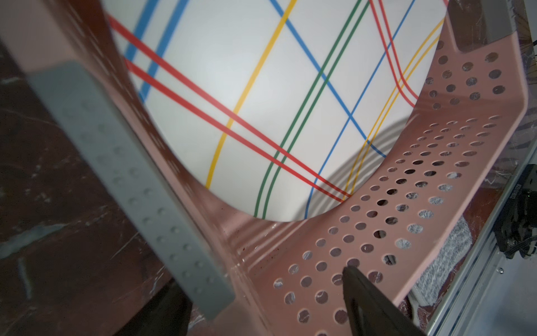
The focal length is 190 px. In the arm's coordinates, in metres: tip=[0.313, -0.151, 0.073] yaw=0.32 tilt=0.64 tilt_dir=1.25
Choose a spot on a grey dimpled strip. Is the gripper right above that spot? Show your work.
Grey dimpled strip: at (127, 180)
Where the gripper would land: (238, 239)
Gap right in the image ≈ -0.053 m
Gap up in the image ≈ 0.046 m
Image right, in the arm's axes = (cos(yaw), sin(yaw)) = (cos(0.32), sin(0.32)) = (0.949, 0.315)
Image up, in the arm's axes = (-sin(yaw), cos(yaw)) = (-0.315, 0.949)
Move = gap right * image right + gap up * image up = -0.053 * (0.949, 0.315) + 0.046 * (-0.315, 0.949) = (-0.065, 0.027) m
Target = tip + move = (0.313, -0.151) + (-0.065, 0.027) = (0.248, -0.124) m
Length of the move = sqrt((-0.065)^2 + 0.027^2) = 0.070 m
Lined up (within 0.02 m)? 0.070 >= 0.02, so no
